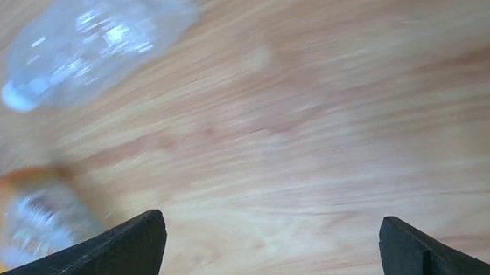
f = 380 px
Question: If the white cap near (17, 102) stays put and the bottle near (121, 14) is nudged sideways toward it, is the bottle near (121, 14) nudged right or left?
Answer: left

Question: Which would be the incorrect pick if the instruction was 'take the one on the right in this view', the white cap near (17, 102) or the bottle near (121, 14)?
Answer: the white cap

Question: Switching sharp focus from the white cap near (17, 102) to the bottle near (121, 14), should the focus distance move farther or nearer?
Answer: nearer

